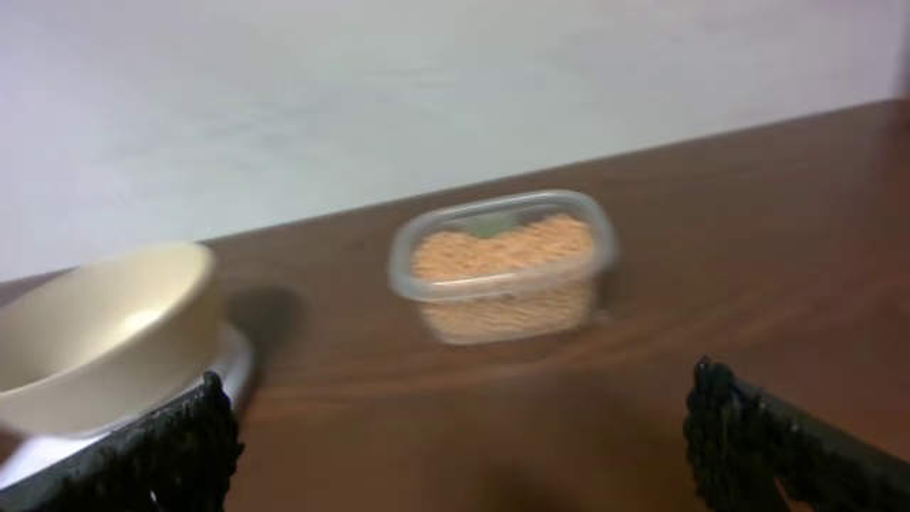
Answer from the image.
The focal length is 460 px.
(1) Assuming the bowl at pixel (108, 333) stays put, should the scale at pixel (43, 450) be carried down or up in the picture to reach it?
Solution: up
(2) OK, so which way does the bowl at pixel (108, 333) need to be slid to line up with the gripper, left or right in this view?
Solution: right
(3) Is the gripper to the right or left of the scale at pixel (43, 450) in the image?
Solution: right
